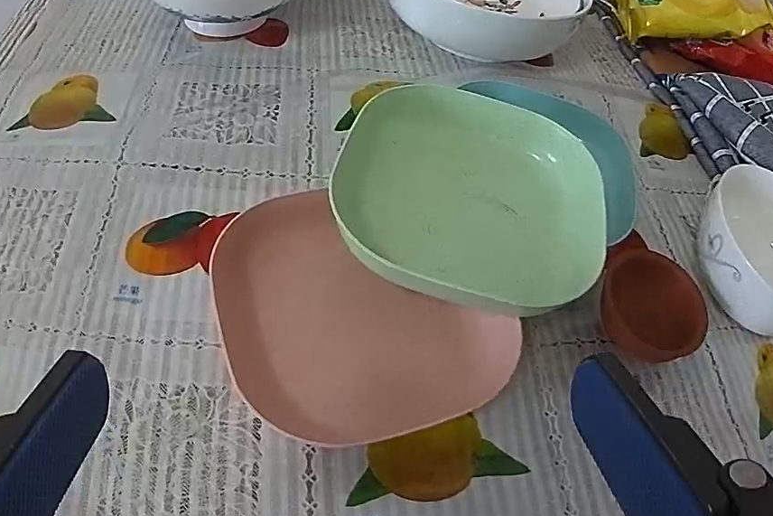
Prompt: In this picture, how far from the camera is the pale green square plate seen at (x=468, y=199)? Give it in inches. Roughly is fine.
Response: 12 in from the camera.

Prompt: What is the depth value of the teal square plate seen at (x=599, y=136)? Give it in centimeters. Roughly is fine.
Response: 38 cm, roughly.

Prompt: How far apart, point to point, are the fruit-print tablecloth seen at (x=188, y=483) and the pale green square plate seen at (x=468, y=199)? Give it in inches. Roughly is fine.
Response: Just about 8 in.

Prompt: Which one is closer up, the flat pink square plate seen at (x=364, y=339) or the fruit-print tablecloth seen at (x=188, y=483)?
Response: Looks like the fruit-print tablecloth.

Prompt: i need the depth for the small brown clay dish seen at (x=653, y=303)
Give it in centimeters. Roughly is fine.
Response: The small brown clay dish seen at (x=653, y=303) sits about 28 cm away.

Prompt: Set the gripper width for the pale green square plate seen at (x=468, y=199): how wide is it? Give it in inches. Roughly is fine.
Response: It's about 6 in across.

